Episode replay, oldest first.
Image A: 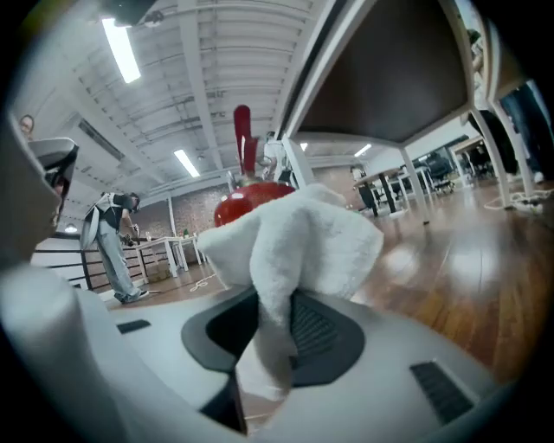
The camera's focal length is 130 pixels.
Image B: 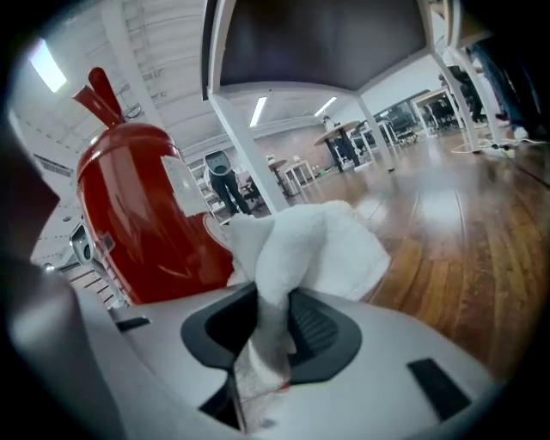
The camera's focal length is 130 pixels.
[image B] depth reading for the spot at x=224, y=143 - 3.73m
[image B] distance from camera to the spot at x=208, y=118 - 2.71m
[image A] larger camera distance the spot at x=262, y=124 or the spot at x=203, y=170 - the spot at x=203, y=170
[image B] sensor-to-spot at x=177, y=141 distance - 2.82m
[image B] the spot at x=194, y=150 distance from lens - 3.26m
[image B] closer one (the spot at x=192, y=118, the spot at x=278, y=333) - the spot at x=278, y=333
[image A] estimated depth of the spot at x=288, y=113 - 0.40m
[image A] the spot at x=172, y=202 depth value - 3.50m
